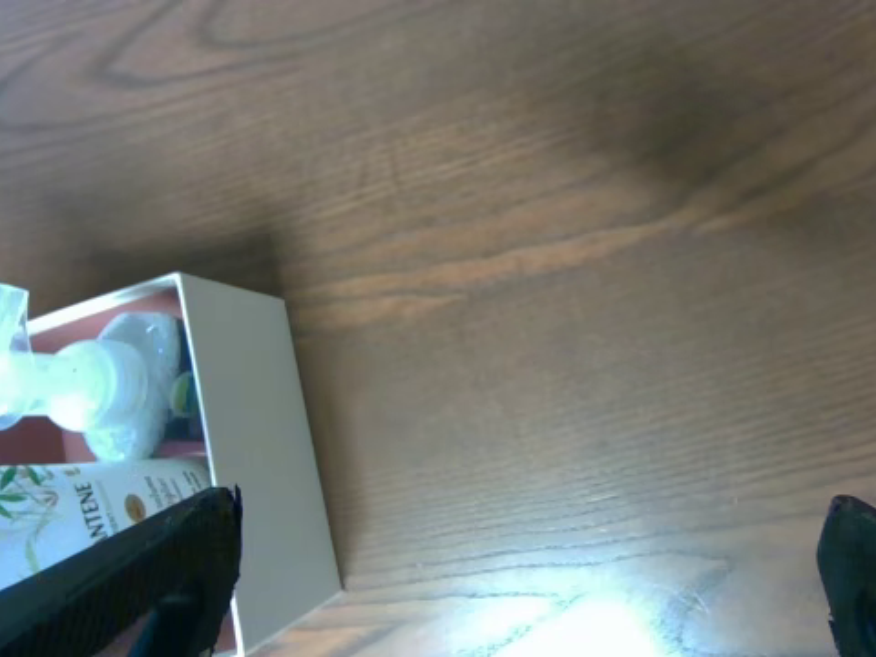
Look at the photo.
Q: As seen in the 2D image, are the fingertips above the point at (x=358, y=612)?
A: yes
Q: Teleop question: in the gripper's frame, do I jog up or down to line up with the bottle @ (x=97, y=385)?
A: down
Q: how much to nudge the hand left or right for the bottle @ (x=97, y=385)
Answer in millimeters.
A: left by 191 mm
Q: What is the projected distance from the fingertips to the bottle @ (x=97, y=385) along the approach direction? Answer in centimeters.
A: approx. 15.2 cm
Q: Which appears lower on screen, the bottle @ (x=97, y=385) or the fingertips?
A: the fingertips
